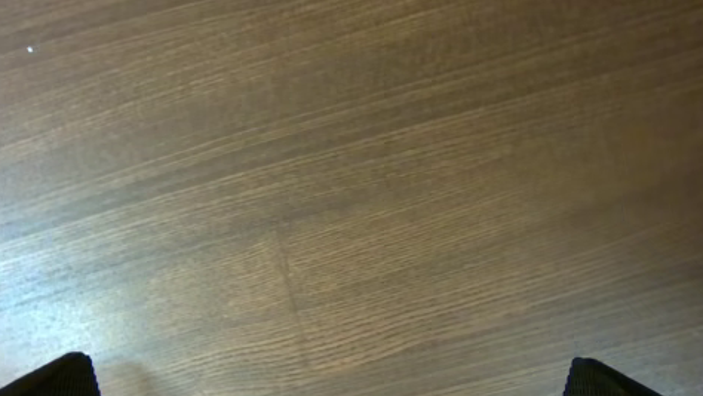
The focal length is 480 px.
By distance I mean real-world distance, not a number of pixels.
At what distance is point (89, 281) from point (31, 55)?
168 millimetres

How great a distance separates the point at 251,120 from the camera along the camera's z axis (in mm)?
329

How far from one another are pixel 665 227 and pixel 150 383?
0.36 meters

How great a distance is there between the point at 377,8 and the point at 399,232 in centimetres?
15.5

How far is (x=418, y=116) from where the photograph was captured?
1.073ft

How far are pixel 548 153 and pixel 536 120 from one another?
23 mm

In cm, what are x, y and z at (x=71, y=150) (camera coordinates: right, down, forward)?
(-19.7, -3.3, 33.0)

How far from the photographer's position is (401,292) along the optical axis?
319 millimetres

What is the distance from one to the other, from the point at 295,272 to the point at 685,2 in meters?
0.32

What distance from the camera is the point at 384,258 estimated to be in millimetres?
320

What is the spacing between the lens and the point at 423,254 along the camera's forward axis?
0.32 m

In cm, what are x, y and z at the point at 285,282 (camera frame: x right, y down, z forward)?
(-4.4, 5.7, 32.0)

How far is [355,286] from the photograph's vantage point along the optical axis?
0.32 meters

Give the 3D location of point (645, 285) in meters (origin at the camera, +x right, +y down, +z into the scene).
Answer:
(0.191, 0.057, 0.317)

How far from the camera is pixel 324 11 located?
1.094 ft

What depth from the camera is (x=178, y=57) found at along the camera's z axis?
0.33 m

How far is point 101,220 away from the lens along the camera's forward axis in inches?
12.82

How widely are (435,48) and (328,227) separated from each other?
0.14 metres
